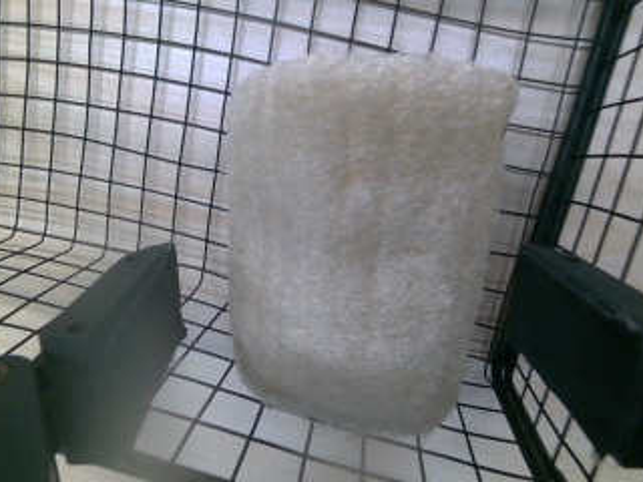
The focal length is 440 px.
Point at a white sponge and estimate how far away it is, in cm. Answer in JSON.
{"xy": [366, 133], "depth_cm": 8.0}
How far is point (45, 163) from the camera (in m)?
0.168
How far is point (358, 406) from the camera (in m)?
0.094
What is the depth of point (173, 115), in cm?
15.4
